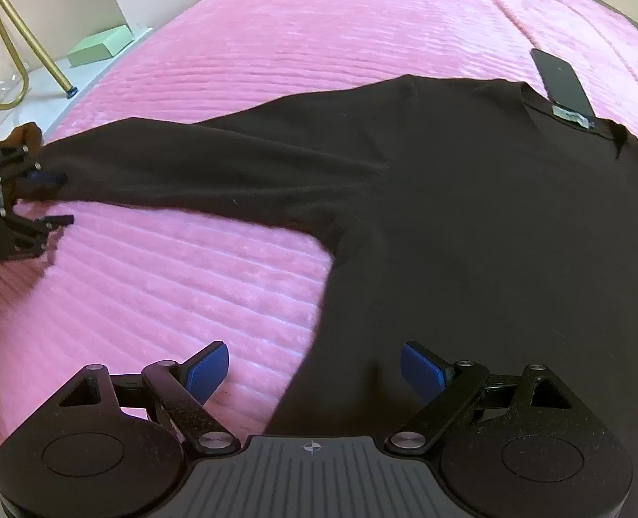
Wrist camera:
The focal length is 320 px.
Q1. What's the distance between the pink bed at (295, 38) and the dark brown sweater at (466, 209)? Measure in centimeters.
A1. 33.9 cm

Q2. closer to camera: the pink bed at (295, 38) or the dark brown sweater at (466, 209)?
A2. the dark brown sweater

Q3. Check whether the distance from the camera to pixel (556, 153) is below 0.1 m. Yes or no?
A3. no

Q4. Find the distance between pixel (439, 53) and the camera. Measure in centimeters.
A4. 34.1 cm

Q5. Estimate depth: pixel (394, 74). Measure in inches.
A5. 12.5 in

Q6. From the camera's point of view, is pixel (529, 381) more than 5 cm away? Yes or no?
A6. yes

